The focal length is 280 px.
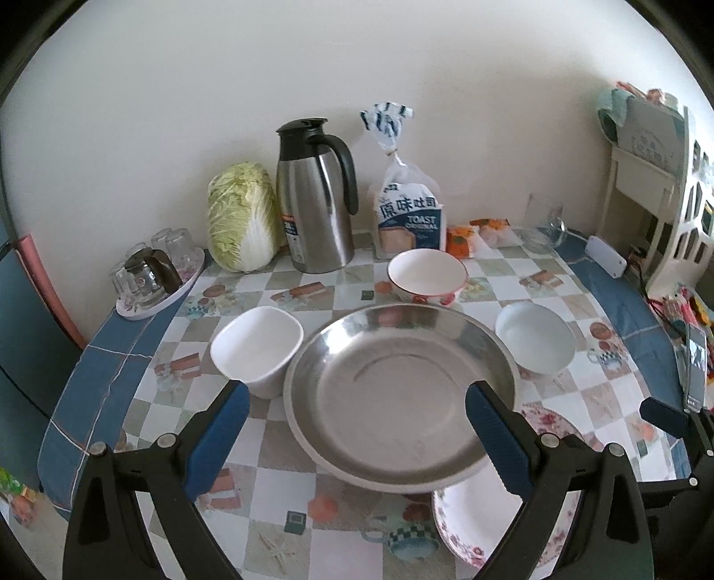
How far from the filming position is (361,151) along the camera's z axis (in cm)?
50.1

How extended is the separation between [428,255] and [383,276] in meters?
0.095

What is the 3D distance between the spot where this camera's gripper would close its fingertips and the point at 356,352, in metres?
0.193

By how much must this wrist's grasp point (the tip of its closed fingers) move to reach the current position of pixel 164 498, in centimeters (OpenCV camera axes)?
(-4.7, 1.2, -8.9)

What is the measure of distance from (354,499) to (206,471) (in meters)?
0.208

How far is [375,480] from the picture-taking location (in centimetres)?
18.0

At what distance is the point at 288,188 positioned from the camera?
16.33 inches

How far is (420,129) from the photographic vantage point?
46.4 cm

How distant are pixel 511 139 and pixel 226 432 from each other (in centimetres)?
68.1

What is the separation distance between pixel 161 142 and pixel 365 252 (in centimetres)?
57.9

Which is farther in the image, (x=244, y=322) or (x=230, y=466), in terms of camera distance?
(x=244, y=322)

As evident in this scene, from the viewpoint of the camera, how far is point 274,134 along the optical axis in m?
0.473

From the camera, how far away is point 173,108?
1.307 feet

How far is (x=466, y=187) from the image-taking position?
0.540 meters

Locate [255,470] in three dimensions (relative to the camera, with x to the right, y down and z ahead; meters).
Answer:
(-0.108, 0.177, 0.242)

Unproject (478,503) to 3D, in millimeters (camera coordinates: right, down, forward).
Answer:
(116, 187, 191)

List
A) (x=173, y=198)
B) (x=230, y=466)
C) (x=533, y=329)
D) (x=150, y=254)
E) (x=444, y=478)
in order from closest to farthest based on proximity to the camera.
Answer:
(x=444, y=478)
(x=230, y=466)
(x=533, y=329)
(x=150, y=254)
(x=173, y=198)

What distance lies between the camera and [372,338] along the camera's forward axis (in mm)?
332

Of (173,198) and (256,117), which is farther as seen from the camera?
(173,198)

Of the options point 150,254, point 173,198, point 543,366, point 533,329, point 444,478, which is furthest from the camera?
point 173,198

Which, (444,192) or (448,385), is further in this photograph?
(444,192)

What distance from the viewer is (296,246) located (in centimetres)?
47.8

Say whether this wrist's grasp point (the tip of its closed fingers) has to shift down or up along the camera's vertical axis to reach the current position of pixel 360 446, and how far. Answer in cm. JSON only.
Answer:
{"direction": "down", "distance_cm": 9.6}

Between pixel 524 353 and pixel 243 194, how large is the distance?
48.5 cm

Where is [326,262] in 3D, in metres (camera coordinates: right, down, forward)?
(-0.054, -0.081, 0.494)

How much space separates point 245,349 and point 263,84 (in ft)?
1.694

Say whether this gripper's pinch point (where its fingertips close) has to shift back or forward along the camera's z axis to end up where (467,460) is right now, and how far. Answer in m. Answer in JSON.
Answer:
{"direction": "forward", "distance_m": 0.057}
